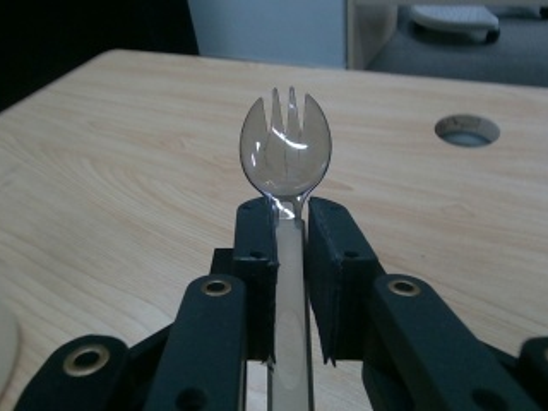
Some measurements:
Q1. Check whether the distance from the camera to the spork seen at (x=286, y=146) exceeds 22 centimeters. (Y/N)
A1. N

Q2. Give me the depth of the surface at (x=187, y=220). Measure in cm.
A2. Roughly 28.5 centimeters from the viewpoint.

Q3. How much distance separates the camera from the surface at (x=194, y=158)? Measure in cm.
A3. About 34.1 centimeters from the camera.

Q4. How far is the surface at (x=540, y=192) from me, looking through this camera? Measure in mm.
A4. Depth: 255 millimeters.

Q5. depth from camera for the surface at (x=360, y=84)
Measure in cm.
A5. 39.4 centimeters, roughly.

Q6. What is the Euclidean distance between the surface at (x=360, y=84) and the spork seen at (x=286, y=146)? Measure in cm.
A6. 31.7 centimeters

